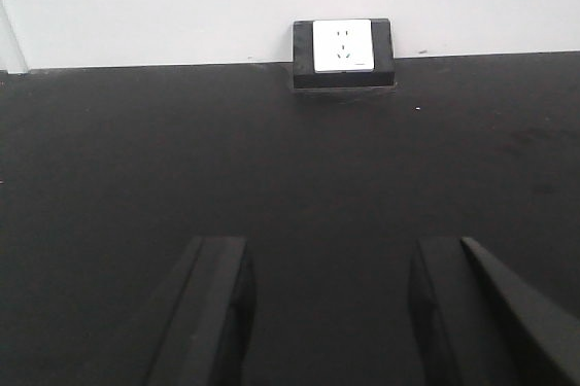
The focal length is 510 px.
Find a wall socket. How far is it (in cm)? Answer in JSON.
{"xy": [342, 41], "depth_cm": 74.0}
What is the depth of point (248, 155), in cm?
60.8
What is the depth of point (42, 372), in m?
0.389
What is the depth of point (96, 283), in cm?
45.8
